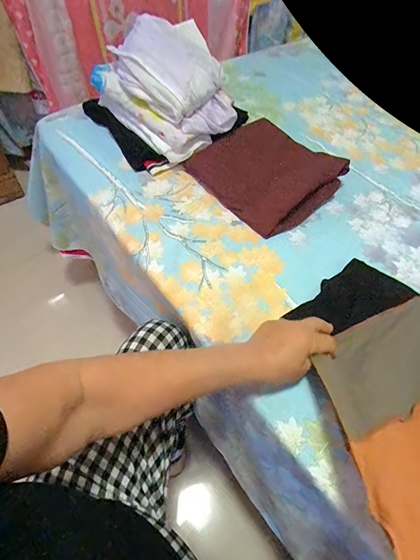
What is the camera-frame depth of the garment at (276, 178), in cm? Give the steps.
Opposite edges: (226, 134), (318, 208)
True span across the view ≈ 22.5 cm
Span in the image = √((318 − 226)² + (208 − 134)²) = 118 px
Focal length ≈ 330 px
Depth = focal length × true span ÷ span in the image = 330 × 22.5 ÷ 118 = 62.9 cm
